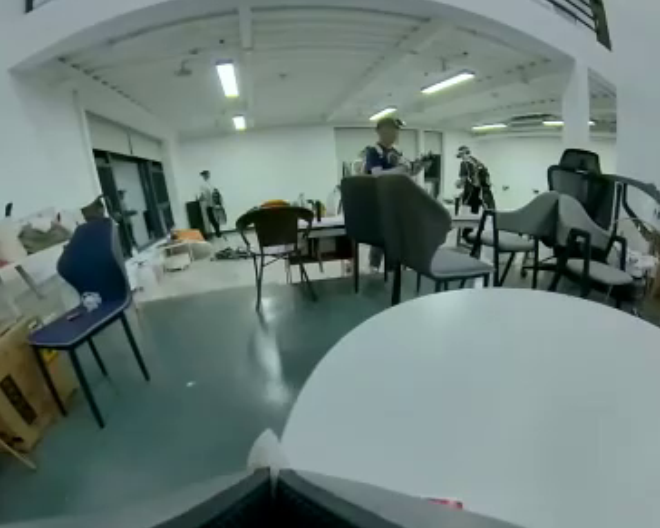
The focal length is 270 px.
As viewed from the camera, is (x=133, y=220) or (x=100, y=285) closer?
(x=100, y=285)

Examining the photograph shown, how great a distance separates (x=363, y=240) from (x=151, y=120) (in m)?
5.274

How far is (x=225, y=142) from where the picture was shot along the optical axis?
19.055 feet

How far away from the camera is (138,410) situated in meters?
0.918

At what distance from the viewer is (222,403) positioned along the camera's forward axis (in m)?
1.008

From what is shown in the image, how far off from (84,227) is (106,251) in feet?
0.804

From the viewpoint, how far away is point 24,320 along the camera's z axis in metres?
0.788

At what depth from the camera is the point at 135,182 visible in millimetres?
4508

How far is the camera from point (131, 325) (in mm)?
1741

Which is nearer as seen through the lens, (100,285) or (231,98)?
(100,285)

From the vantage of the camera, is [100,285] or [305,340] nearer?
[100,285]

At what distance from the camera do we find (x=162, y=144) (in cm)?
522.4

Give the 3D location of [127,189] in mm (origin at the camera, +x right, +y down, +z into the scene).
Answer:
(-3557, -1552, 4198)

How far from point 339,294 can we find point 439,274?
3.374 ft

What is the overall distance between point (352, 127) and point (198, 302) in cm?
596.0

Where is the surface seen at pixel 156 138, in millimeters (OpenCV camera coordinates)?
(-3499, -2871, 5067)

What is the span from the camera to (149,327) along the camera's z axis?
1716 mm
